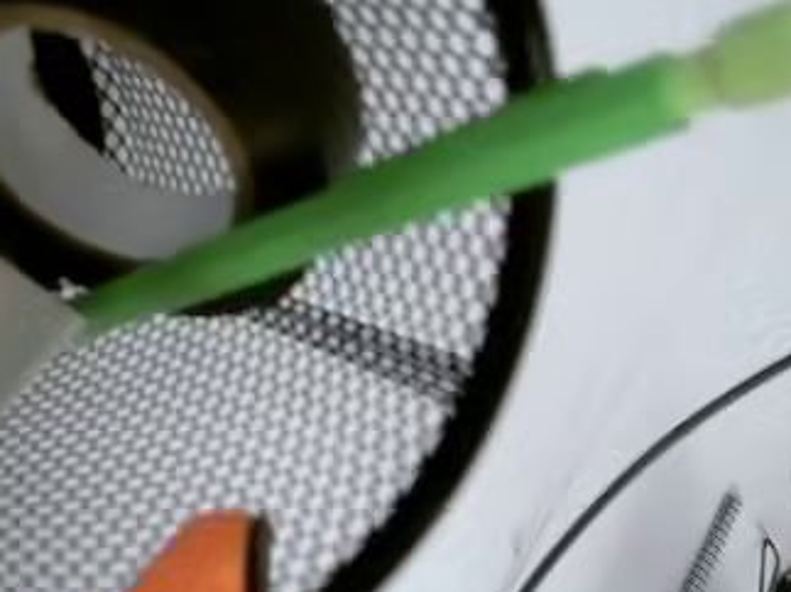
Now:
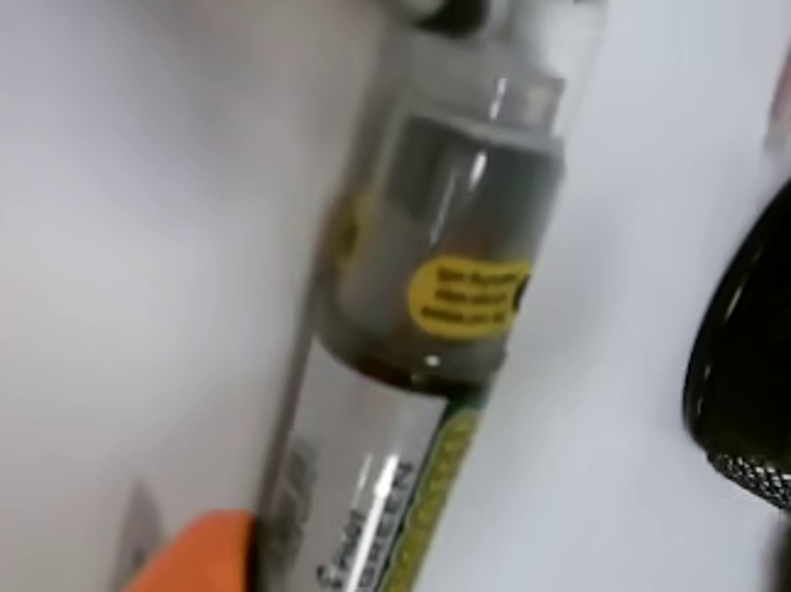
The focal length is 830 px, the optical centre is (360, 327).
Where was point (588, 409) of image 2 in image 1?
out of view
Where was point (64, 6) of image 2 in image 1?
out of view
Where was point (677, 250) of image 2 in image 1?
out of view
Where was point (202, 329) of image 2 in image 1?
out of view
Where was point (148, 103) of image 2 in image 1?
out of view
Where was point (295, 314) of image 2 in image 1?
out of view
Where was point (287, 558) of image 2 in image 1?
out of view
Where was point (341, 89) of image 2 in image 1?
out of view
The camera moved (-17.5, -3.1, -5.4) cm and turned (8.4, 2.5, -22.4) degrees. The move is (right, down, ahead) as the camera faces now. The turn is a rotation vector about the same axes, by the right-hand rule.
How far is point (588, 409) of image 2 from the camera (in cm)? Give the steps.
Same point in image 1: out of view, so can't triangulate
Depth ~ 15.9 cm
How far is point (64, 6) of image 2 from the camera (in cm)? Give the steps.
Same point in image 1: out of view, so can't triangulate
Depth ~ 6.8 cm
